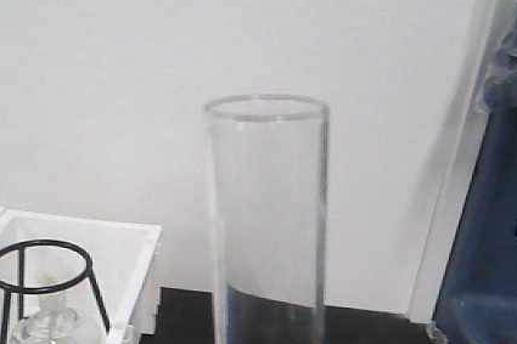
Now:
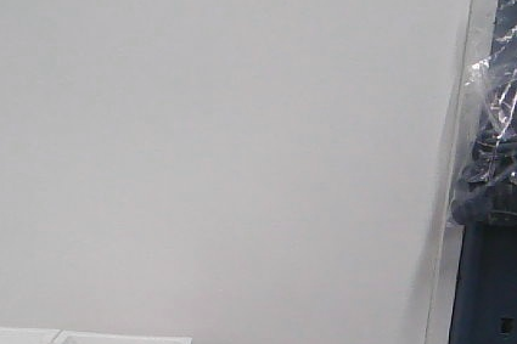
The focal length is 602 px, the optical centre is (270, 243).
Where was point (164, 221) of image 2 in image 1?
[130, 85]
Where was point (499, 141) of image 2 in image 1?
out of view
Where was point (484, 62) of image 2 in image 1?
out of view
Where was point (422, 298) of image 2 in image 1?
[430, 192]
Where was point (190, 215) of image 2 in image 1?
[162, 79]
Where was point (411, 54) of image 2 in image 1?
out of view
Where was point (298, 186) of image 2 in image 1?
[296, 49]
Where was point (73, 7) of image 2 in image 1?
out of view
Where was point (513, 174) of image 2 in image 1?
out of view
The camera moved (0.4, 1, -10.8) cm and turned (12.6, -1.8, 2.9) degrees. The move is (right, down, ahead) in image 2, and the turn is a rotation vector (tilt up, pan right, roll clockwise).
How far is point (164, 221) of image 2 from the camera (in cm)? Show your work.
Same point in image 1: (130, 85)
Lens distortion: small
Corrected for the turn = (130, 85) rotated by (-12.6, 1.8, -2.9) degrees = (150, 228)
Shift in x = 150 - 164 = -14 px
Pixels from centre = 150 - 270 = -120 px
Depth = (focal length · move right - pixels from centre · move ahead) / shift = (602 · 0.4 - (-120) · (-10.8)) / (-14) = (240.8 - 1296) / (-14) = -1055.2 / (-14) = 75.4 cm
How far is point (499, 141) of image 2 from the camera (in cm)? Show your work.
Same point in image 1: out of view, so can't triangulate
Depth ≈ 62.3 cm
